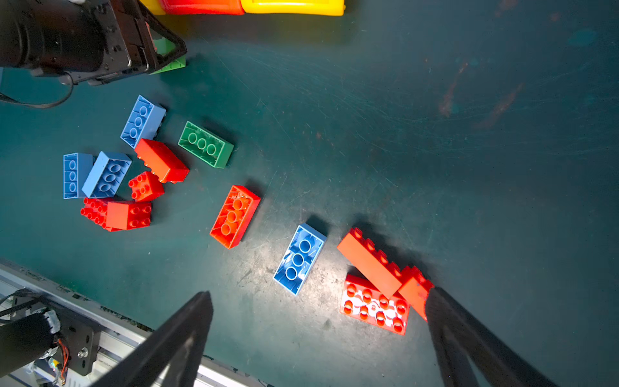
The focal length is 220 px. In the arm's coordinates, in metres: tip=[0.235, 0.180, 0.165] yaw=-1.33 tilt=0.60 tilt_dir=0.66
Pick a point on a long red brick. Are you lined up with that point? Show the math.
Long red brick: at (368, 261)
Spot straight below the gripper: (340, 244)
Error right in the image ~ 0.026 m
Error up in the image ~ -0.014 m
Image right, in the arm's axes = (cos(yaw), sin(yaw)) = (cos(-1.33), sin(-1.33)) = (0.238, -0.971)
Image up, in the arm's axes = (-sin(yaw), cos(yaw)) = (0.971, 0.238)
Move = error right * image right + error up * image up = 0.026 * (0.238, -0.971) + (-0.014) * (0.971, 0.238) = (-0.007, -0.029) m
Goal = tip + move = (0.235, 0.180) + (-0.007, -0.029) = (0.228, 0.151) m
Distance to move = sqrt((-0.007)**2 + (-0.029)**2) = 0.030 m
Lined up (within 0.02 m)? 0.030 >= 0.02, so no
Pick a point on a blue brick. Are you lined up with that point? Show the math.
Blue brick: at (299, 259)
Spot straight below the gripper: (340, 244)
Error right in the image ~ -0.047 m
Error up in the image ~ -0.021 m
Image right, in the arm's axes = (cos(yaw), sin(yaw)) = (cos(-1.33), sin(-1.33)) = (0.238, -0.971)
Image up, in the arm's axes = (-sin(yaw), cos(yaw)) = (0.971, 0.238)
Move = error right * image right + error up * image up = -0.047 * (0.238, -0.971) + (-0.021) * (0.971, 0.238) = (-0.032, 0.041) m
Goal = tip + move = (0.235, 0.180) + (-0.032, 0.041) = (0.203, 0.221) m
Distance to move = sqrt((-0.032)**2 + 0.041**2) = 0.052 m
Lined up (within 0.02 m)? 0.052 >= 0.02, so no
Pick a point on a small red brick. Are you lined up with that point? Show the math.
Small red brick: at (415, 292)
Spot straight below the gripper: (340, 244)
Error right in the image ~ 0.066 m
Error up in the image ~ -0.036 m
Image right, in the arm's axes = (cos(yaw), sin(yaw)) = (cos(-1.33), sin(-1.33)) = (0.238, -0.971)
Image up, in the arm's axes = (-sin(yaw), cos(yaw)) = (0.971, 0.238)
Move = error right * image right + error up * image up = 0.066 * (0.238, -0.971) + (-0.036) * (0.971, 0.238) = (-0.019, -0.073) m
Goal = tip + move = (0.235, 0.180) + (-0.019, -0.073) = (0.216, 0.107) m
Distance to move = sqrt((-0.019)**2 + (-0.073)**2) = 0.075 m
Lined up (within 0.02 m)? 0.075 >= 0.02, so no
